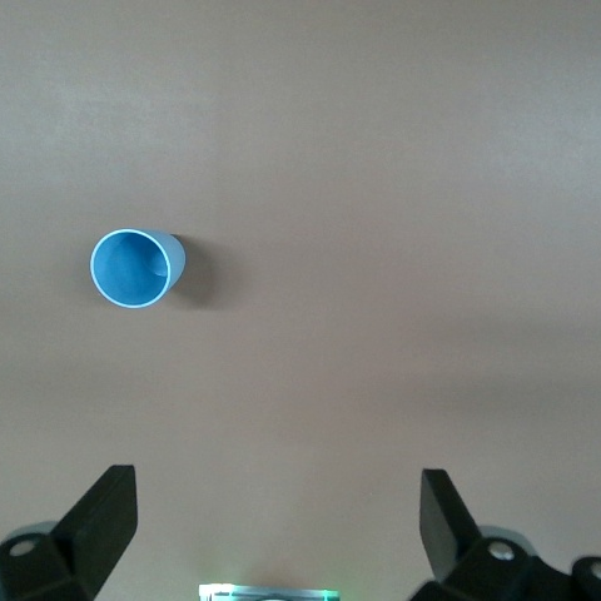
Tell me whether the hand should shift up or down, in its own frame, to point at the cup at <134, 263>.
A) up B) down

A) up

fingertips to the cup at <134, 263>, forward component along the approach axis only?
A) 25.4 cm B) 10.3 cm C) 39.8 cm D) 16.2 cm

C) 39.8 cm

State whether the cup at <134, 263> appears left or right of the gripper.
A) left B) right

A) left

